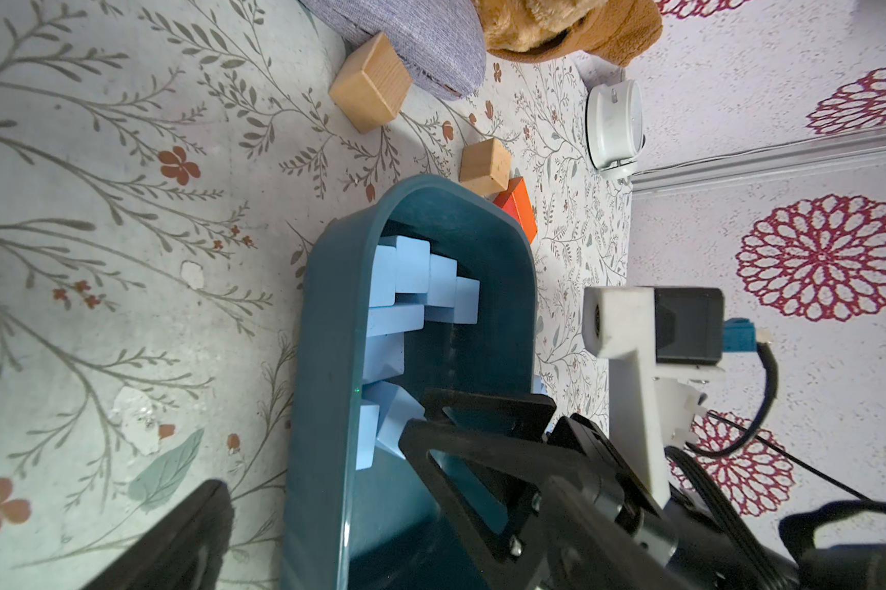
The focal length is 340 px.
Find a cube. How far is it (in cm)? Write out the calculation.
Position in the image: (370, 85)
Opposite edges: (342, 110), (402, 62)
Apparent size = √((402 - 342)² + (110 - 62)²) = 77 px
Actual size ≈ 4.1 cm
Distance from the camera = focal length × actual size / apparent size = 340 × 4.1 / 77 = 18.1 cm
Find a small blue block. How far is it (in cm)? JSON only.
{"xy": [370, 450], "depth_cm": 17.7}
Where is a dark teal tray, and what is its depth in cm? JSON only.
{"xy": [370, 553], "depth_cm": 21.2}
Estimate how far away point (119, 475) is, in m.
0.132
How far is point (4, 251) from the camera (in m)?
0.110
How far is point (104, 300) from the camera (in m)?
0.128
